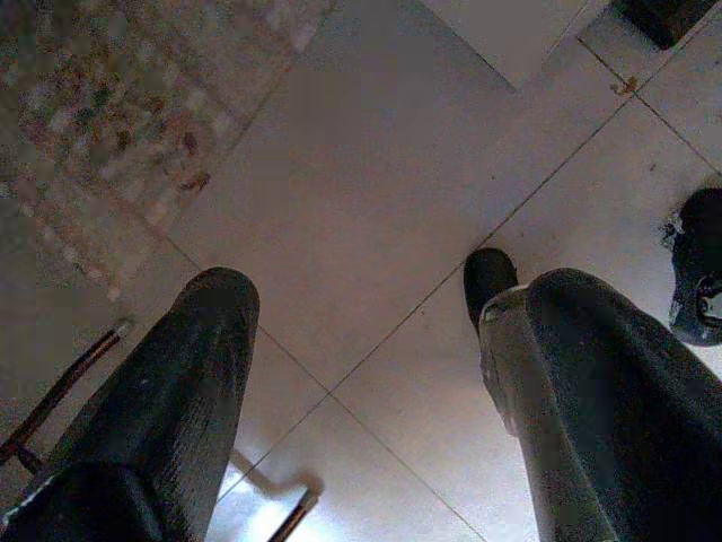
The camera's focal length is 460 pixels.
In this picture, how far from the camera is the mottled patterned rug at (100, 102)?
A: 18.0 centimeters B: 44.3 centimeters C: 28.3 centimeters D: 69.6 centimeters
D
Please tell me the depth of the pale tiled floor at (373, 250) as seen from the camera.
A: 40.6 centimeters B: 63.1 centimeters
B
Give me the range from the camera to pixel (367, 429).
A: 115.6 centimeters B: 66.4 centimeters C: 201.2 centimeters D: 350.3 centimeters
B
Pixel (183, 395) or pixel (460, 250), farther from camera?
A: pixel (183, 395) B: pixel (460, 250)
B
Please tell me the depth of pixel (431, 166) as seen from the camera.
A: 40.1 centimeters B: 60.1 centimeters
B
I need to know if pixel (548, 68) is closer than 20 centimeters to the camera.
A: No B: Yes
A
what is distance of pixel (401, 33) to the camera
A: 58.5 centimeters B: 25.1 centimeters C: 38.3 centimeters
A
